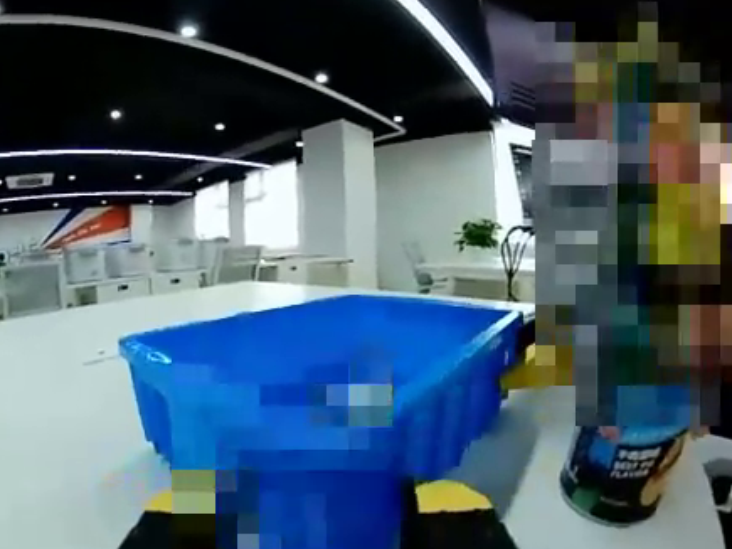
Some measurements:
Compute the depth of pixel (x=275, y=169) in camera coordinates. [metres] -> 5.565 m
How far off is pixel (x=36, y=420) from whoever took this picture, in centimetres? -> 17.0 cm
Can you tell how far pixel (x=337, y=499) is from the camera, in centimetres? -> 7.7 cm
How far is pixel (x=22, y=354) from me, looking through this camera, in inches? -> 12.5 in
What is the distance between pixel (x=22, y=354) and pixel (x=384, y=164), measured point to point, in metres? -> 5.406 m
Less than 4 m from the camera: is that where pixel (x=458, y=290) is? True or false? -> True
